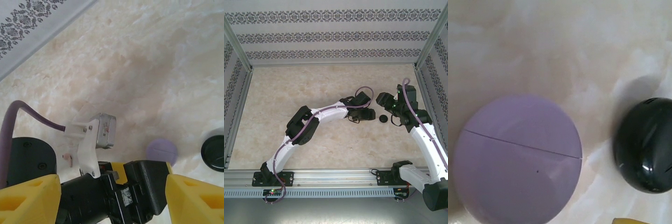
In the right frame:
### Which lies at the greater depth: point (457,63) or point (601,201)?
point (601,201)

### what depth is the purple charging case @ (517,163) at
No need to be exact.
9 cm

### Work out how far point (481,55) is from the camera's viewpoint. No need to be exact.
10 cm

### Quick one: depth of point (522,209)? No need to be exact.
9 cm

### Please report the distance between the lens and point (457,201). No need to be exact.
9 cm

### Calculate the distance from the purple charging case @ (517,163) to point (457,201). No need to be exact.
3 cm

